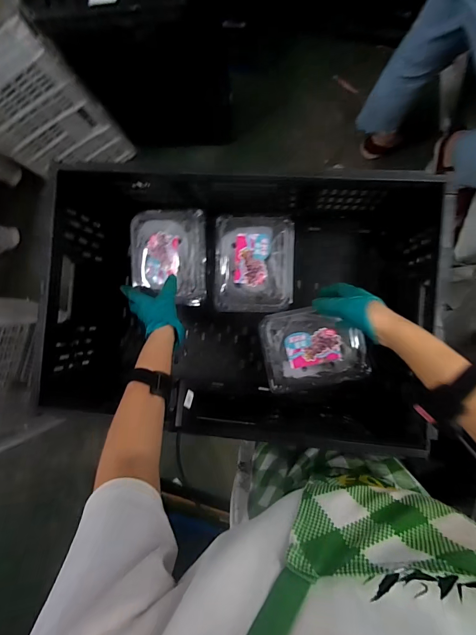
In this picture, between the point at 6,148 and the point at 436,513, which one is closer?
the point at 436,513

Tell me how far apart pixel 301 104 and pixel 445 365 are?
4.982 ft

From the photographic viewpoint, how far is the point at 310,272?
771mm

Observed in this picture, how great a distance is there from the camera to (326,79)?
140.8 cm

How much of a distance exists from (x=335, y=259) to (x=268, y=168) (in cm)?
104.9

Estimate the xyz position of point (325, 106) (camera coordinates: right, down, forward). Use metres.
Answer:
(0.391, -0.943, 1.445)

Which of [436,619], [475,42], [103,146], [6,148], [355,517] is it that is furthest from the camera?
[103,146]

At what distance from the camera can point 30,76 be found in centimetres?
95.9

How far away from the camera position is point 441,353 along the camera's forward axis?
0.34 metres

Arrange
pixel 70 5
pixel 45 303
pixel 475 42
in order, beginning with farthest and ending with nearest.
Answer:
1. pixel 70 5
2. pixel 475 42
3. pixel 45 303

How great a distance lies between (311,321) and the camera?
604 mm

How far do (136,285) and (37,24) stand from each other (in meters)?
0.83

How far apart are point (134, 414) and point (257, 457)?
0.980 feet

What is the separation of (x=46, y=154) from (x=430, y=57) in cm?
127.2

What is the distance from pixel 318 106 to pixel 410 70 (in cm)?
57.8

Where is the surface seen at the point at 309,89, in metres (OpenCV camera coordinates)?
(0.319, -1.010, 1.432)

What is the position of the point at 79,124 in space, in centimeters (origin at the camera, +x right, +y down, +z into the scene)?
(-56.3, -69.3, 118.9)

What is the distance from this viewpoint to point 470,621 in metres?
0.18

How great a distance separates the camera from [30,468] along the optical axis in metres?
1.57

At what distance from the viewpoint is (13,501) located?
5.140 ft

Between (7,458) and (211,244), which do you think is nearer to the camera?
(211,244)

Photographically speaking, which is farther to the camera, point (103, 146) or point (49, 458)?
point (49, 458)

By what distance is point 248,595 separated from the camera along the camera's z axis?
0.628ft
